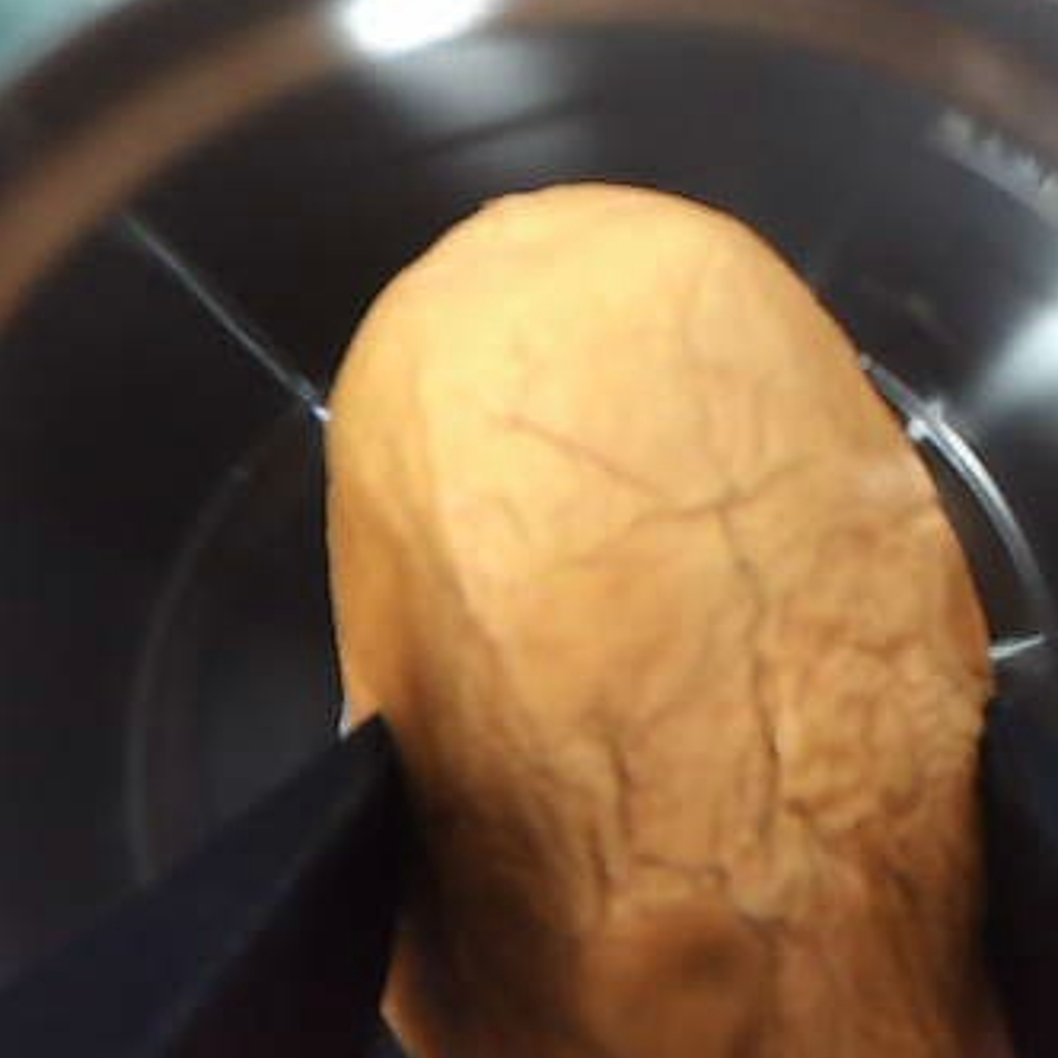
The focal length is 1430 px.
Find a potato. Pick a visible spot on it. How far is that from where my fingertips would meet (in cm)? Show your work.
Where the fingertips would meet: at (693, 761), depth ≈ 12.3 cm
Potato: at (667, 642), depth ≈ 9.8 cm
Forward = object depth - fingertip depth = 9.8 - 12.3 = -2.5 cm
Right of the fingertips ≈ -0.2 cm
Down from the fingertips ≈ -1.4 cm
Straight-line distance = sqrt(forward^2 + right^2 + down^2) = sqrt((-2.5)^2 + (-0.2)^2 + (-1.4)^2) = 2.9 cm
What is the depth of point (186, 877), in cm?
9.3
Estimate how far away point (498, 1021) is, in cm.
10.1
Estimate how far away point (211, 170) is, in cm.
13.9
